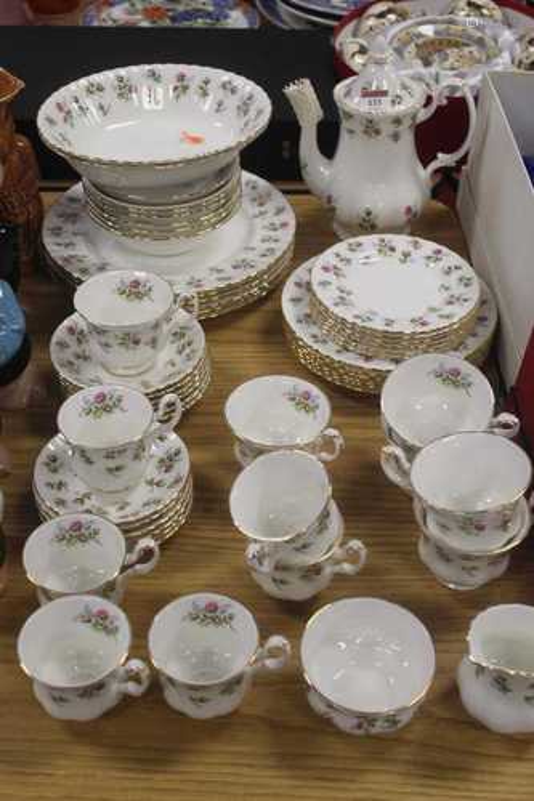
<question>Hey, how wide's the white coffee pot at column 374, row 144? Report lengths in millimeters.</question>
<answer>199 millimeters</answer>
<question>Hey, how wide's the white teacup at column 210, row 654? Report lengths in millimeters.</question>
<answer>104 millimeters</answer>
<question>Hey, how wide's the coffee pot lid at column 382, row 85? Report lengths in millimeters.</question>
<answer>84 millimeters</answer>
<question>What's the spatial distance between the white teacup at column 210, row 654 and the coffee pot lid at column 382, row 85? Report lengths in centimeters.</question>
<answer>62.8 centimeters</answer>
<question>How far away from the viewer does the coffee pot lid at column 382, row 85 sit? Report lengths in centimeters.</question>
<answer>155.6 centimeters</answer>
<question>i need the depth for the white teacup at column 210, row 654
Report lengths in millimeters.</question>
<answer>1280 millimeters</answer>
